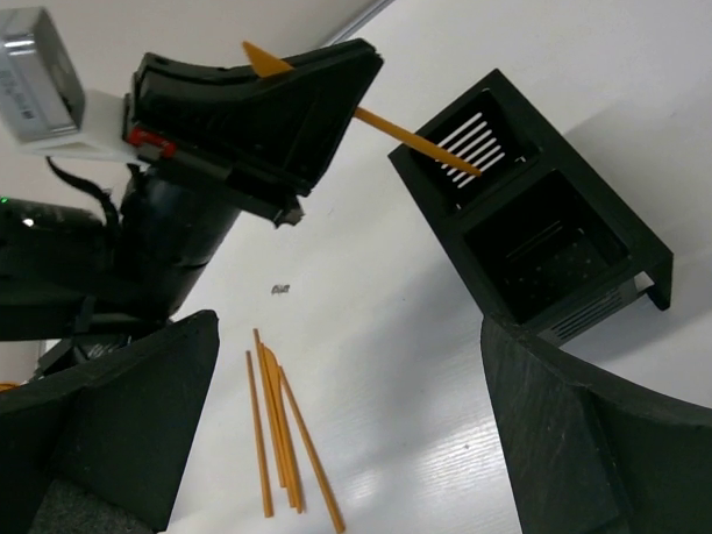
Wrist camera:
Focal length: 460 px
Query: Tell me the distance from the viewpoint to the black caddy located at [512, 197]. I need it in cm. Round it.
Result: 30cm
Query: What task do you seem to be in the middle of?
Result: Thin orange sticks seem to be getting picked up and put into a black holder with compartments.
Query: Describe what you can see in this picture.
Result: A black robot gripper holds a thin orange stick with its end over a black two-compartment holder on a white table, while several similar sticks lie on the table and dark gripper fingers show at the lower edges of the view.
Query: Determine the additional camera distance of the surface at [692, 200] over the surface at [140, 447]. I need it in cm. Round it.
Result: 26cm
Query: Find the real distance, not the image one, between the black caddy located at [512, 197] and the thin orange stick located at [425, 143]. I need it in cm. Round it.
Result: 7cm
